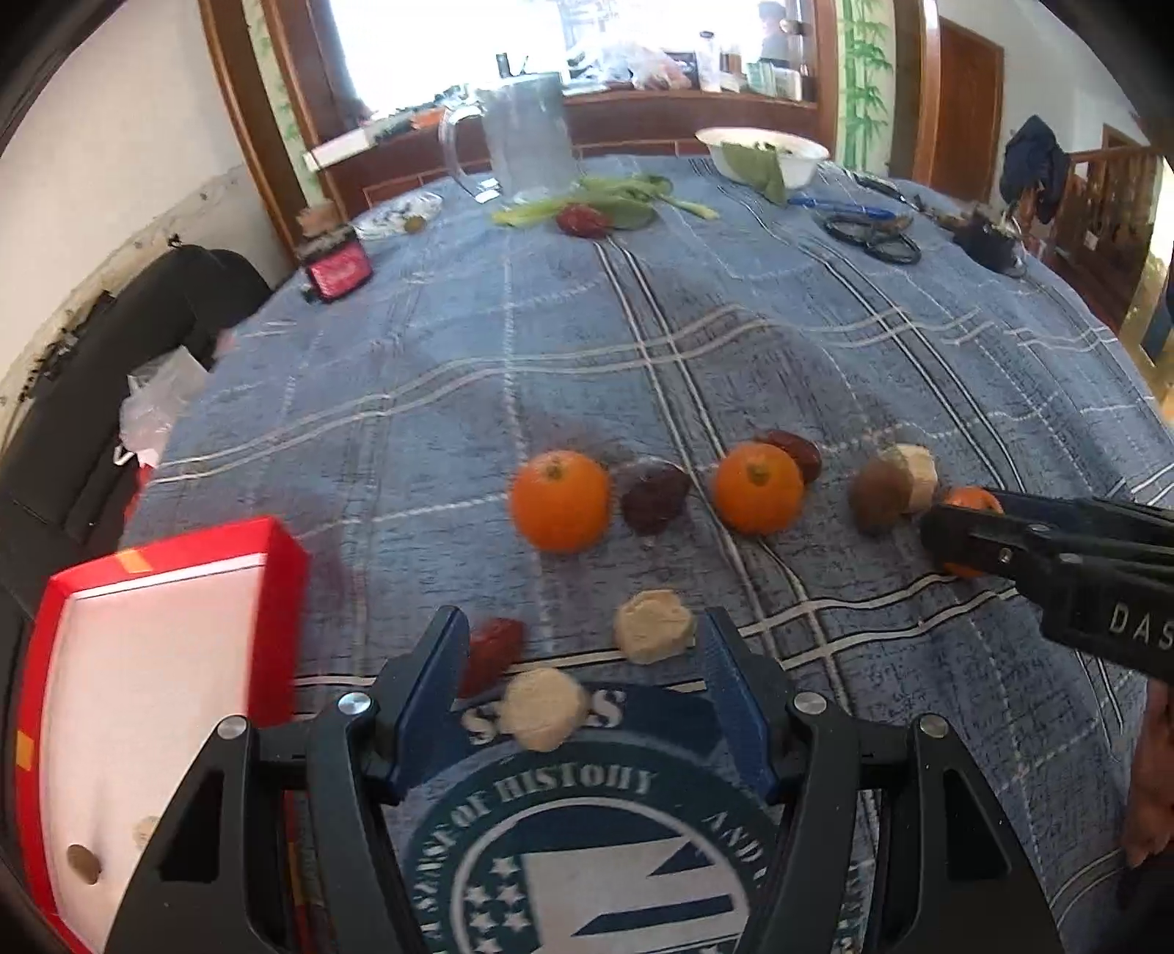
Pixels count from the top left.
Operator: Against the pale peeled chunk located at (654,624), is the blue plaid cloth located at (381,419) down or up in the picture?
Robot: up
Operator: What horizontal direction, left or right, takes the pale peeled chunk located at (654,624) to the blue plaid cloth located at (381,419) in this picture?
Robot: left
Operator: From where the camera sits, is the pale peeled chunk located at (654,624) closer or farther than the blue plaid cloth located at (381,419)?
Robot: closer
